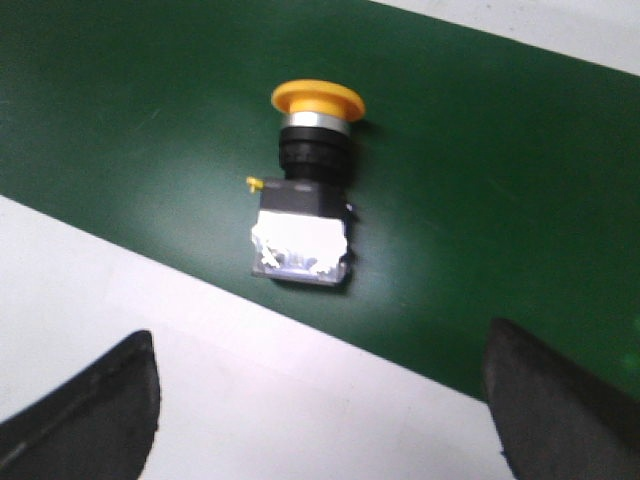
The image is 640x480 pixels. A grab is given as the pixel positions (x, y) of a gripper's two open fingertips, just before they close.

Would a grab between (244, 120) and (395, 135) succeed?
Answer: Yes

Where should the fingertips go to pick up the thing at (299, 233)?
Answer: [[231, 251], [387, 118]]

